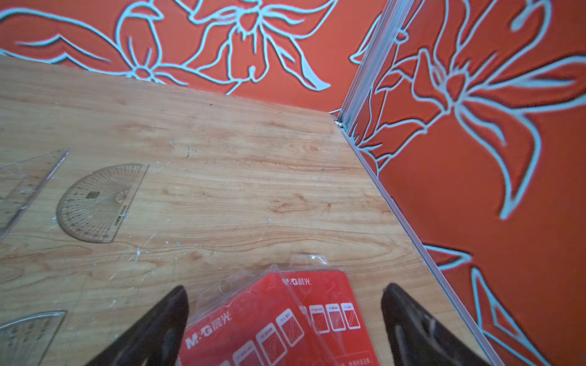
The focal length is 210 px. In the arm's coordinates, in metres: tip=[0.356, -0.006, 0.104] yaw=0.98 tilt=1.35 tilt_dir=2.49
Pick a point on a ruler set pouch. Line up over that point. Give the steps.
Ruler set pouch: pixel (249, 327)
Going straight down, the gripper lands at: (261, 342)
Gap right in the picture ≈ -0.010 m
Gap up in the picture ≈ 0.008 m
Picture right, in the arm's axes = (cos(yaw), sin(yaw)) = (cos(0.98), sin(0.98)) = (0.557, 0.830)
Picture up, in the arm's axes = (-sin(yaw), cos(yaw)) = (-0.830, 0.557)
Move = gap right × picture right + gap up × picture up = -0.010 × (0.557, 0.830) + 0.008 × (-0.830, 0.557) = (-0.012, -0.004) m
New position = tip + move = (0.356, -0.006) + (-0.012, -0.004) = (0.344, -0.010) m
Length of the move = √((-0.012)² + (-0.004)²) = 0.013 m
Lined up to begin with (within 0.02 m)? 0.013 < 0.02, so yes
